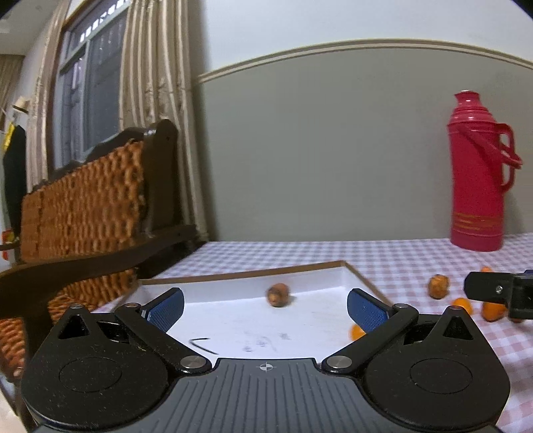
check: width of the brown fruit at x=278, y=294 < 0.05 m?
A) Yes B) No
A
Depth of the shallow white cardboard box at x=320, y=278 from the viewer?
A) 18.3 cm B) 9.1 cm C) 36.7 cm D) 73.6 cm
C
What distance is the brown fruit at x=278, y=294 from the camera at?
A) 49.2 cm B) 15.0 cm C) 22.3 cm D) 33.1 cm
D
